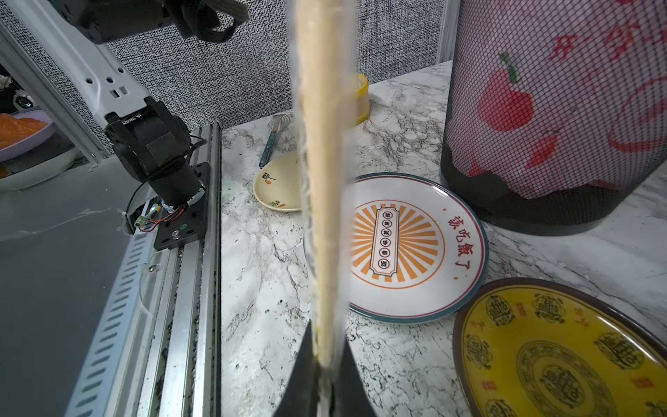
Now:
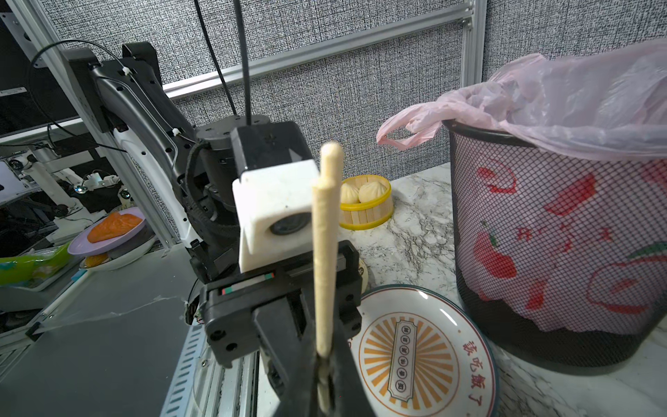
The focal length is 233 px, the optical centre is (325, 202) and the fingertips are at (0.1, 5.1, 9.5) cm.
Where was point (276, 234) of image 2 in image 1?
out of view
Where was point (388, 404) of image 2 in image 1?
[371, 280]
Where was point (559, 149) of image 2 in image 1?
out of view
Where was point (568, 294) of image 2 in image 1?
[588, 135]
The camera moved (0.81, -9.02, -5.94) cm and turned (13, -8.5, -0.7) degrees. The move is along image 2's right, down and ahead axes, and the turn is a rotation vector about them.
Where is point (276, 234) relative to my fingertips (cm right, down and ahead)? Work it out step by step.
In image 1: out of view, so can't triangulate
Depth ≈ 9.5 cm
Right of the camera = (x - centre x) * depth / focal length = (276 - 325) * 9.5 / 233 = -2.0 cm
Down from the camera = (y - centre y) * depth / focal length = (234 - 202) * 9.5 / 233 = 1.3 cm
Offset = (right, down, depth) - fingertips = (-2.0, 1.3, 9.5) - (0.1, 5.1, 9.5) = (-2.1, -3.8, 0.0) cm
Is that point where the fingertips would close? no
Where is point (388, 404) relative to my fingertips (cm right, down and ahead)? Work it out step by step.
In image 1: (371, 280)
Lens distortion: small, but non-square pixels can throw off triangulation
Depth ≈ 27.6 cm
Right of the camera ≈ 7.5 cm
Down from the camera ≈ 22.3 cm
Offset = (right, down, depth) - fingertips = (7.5, 22.3, 27.6) - (0.1, 5.1, 9.5) = (7.4, 17.2, 18.1) cm
Is that point where the fingertips would close? no
